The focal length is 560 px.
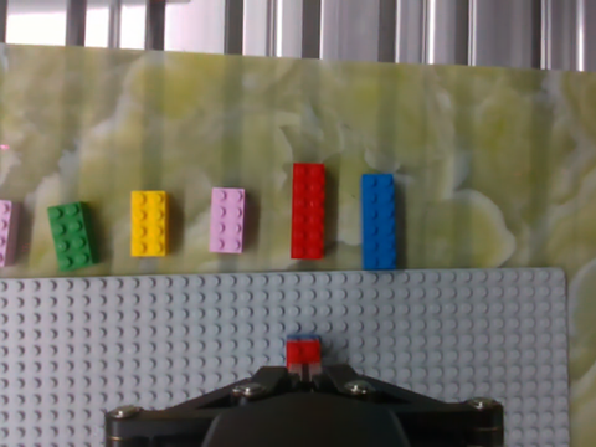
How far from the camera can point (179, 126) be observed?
27.9 centimetres

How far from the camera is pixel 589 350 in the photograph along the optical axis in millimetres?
279

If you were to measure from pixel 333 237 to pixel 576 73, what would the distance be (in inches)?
5.91

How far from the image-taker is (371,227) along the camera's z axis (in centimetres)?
27.0

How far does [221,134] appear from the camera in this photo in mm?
280

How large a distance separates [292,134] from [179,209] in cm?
6.7

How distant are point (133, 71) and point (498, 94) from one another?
18.3 centimetres

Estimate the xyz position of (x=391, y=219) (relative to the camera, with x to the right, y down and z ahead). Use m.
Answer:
(0.046, -0.002, 0.271)

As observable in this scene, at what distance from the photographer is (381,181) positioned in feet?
0.895

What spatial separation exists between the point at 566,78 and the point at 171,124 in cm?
20.1

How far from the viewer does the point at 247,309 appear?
275 mm

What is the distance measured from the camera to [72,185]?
0.911ft

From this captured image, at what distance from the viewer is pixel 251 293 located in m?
0.276

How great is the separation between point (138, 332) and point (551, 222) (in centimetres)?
21.2

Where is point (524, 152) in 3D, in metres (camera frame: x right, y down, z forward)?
(0.115, -0.036, 0.281)

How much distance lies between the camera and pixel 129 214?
0.278 metres

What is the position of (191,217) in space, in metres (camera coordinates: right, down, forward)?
(-0.052, -0.003, 0.278)

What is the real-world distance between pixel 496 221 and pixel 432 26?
104mm
